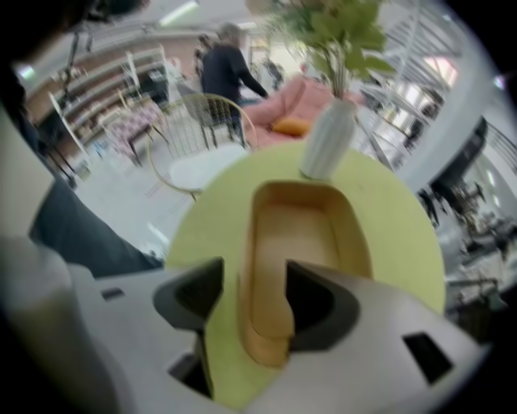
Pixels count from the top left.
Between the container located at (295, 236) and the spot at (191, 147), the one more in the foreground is the container located at (295, 236).
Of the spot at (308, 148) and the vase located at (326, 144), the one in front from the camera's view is the vase located at (326, 144).
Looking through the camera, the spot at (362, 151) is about 92cm away.
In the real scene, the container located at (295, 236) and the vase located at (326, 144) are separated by 12cm, point to point.
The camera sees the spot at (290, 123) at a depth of 79cm.
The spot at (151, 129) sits 43cm from the camera.
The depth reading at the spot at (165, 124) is 131cm.
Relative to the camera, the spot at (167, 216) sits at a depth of 90cm.
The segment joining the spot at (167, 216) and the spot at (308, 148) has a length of 112cm.
